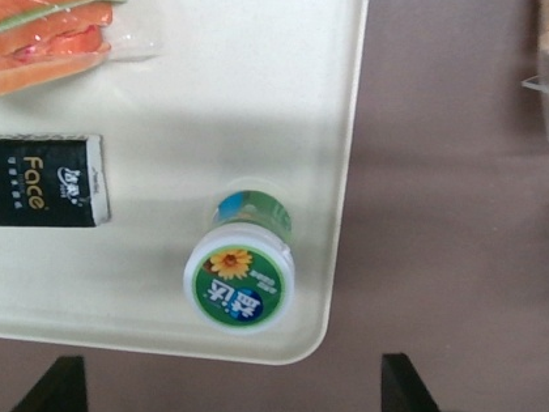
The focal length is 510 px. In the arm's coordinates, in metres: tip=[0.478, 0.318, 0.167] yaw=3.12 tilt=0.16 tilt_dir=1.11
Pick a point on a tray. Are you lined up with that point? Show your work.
Tray: pixel (245, 100)
Spot straight below the gripper: (261, 249)
Gap right in the picture ≈ -0.015 m
Gap up in the picture ≈ 0.063 m
Picture right, in the arm's axes = (cos(yaw), sin(yaw)) = (cos(3.12), sin(3.12)) = (-1.000, 0.022)
Picture up, in the arm's axes = (-sin(yaw), cos(yaw)) = (-0.022, -1.000)
Move = gap right × picture right + gap up × picture up = -0.015 × (-1.000, 0.022) + 0.063 × (-0.022, -1.000) = (0.014, -0.063) m
New position = tip + move = (0.478, 0.318) + (0.014, -0.063) = (0.492, 0.255) m
Length of the move = √(0.014² + (-0.063)²) = 0.065 m
Lined up (within 0.02 m)? 0.065 ≥ 0.02, so no
